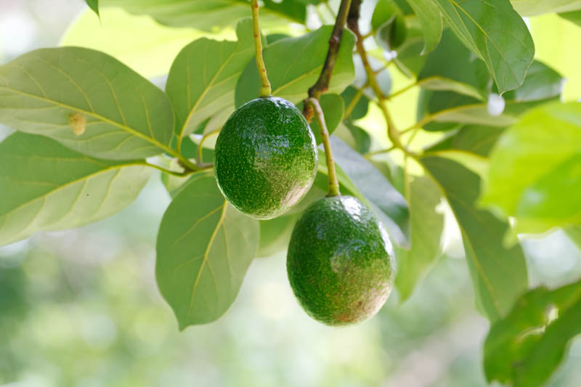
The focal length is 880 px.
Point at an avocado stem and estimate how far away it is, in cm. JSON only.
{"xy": [326, 145], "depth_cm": 60.3}
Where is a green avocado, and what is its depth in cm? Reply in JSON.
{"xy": [340, 261], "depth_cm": 58.1}
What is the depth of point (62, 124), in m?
0.635
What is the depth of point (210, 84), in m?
0.667
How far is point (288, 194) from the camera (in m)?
0.541
